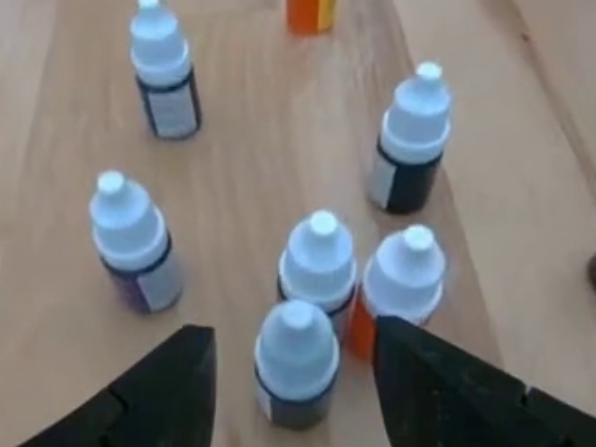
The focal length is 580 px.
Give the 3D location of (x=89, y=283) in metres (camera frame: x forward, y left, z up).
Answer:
(0.164, 0.062, -0.018)

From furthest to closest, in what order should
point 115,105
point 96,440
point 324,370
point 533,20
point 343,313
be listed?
point 533,20 > point 115,105 > point 343,313 > point 324,370 > point 96,440

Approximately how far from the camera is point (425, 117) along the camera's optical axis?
150 millimetres

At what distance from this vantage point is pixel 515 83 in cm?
21.3

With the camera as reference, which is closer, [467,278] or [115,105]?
[467,278]

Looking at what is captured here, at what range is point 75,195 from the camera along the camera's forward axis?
182mm

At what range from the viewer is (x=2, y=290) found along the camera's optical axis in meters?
0.162

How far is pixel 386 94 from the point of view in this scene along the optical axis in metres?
0.209

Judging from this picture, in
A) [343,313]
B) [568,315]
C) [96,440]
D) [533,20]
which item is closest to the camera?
[96,440]

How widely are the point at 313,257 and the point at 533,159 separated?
0.105m

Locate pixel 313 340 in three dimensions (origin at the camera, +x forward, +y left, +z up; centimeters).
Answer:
(11.2, -0.3, -2.3)

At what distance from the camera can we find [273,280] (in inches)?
6.54

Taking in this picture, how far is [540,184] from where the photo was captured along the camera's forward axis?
7.38 inches

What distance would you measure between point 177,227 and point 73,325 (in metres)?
0.043

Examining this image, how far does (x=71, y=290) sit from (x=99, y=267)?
1.1cm

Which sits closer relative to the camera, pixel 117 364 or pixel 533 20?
pixel 117 364

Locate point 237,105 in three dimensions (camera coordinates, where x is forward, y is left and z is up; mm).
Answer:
(206, 22, 42)

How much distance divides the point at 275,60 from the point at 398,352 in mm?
152

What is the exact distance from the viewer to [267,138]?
19.7cm

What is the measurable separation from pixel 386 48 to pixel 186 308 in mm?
128

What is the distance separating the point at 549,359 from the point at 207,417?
0.339 ft

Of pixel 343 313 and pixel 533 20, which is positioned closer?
pixel 343 313

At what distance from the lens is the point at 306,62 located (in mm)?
219
